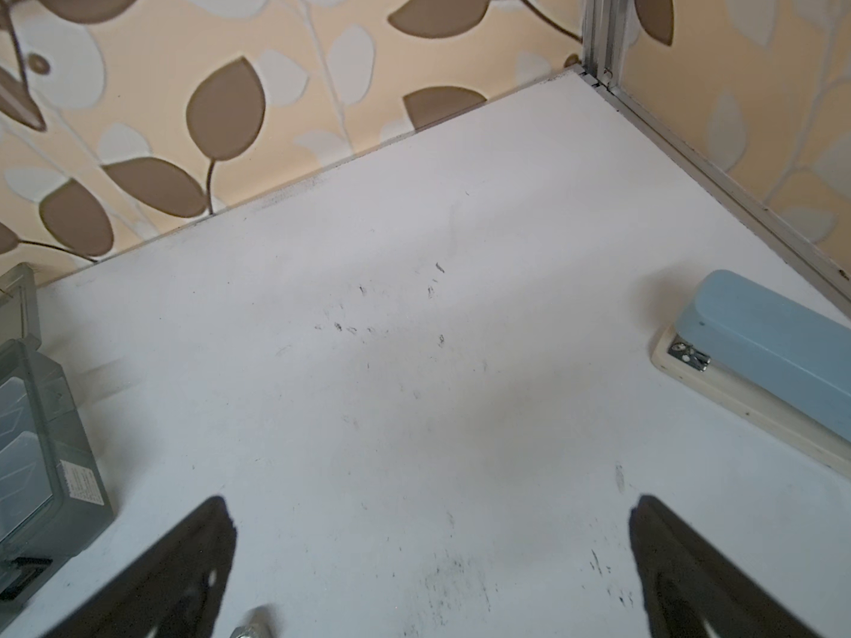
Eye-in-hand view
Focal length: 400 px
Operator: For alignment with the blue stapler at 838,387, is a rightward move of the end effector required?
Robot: Yep
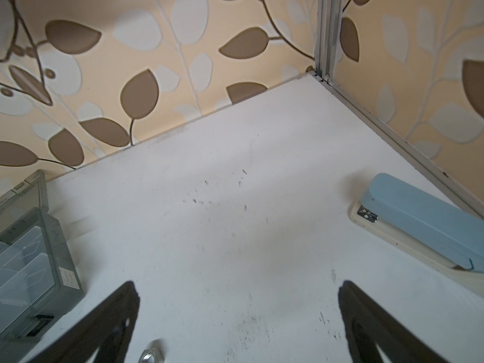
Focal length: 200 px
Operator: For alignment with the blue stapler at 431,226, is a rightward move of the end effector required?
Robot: Yep
